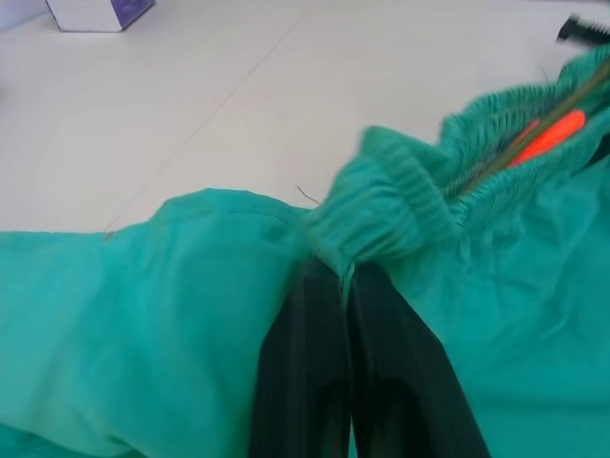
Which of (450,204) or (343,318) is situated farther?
(450,204)

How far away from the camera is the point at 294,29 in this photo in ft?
1.494

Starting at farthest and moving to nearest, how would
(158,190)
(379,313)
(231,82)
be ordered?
(231,82), (158,190), (379,313)

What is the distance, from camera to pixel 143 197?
0.876ft

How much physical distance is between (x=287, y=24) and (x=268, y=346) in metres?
0.489

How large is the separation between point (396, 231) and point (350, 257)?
1.2cm

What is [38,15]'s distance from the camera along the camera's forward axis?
19.49 inches

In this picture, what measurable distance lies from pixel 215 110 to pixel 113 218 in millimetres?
140

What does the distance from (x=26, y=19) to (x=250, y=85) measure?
0.359m

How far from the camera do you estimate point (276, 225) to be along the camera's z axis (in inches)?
3.90

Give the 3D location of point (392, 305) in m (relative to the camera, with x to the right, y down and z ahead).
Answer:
(0.016, 0.014, 0.070)

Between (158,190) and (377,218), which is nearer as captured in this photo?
(377,218)

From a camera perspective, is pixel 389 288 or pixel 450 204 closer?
pixel 389 288

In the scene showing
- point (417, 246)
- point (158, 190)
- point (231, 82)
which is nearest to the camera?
point (417, 246)

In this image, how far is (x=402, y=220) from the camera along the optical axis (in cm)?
8.3

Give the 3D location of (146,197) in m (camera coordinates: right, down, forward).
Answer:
(-0.112, -0.023, 0.266)

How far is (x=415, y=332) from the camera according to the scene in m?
0.066

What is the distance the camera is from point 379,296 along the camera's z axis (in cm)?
7.1

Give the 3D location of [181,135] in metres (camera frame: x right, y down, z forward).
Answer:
(-0.103, -0.080, 0.315)

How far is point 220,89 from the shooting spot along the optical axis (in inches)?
14.27

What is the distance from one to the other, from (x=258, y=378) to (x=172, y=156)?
26.6cm

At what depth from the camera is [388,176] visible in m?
0.084

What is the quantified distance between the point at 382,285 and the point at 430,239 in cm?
2.5
